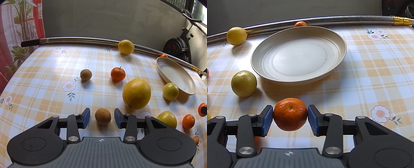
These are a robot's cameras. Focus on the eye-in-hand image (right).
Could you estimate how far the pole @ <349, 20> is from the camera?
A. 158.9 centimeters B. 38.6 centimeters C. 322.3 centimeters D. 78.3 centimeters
B. 38.6 centimeters
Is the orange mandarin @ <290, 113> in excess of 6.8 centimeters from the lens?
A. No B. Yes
B. Yes
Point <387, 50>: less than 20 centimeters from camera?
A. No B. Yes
A. No
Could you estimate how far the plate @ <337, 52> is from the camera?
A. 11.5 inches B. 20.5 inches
A. 11.5 inches
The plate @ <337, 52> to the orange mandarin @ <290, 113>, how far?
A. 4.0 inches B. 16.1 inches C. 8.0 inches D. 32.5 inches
C. 8.0 inches
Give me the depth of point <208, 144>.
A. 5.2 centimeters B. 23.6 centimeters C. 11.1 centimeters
A. 5.2 centimeters
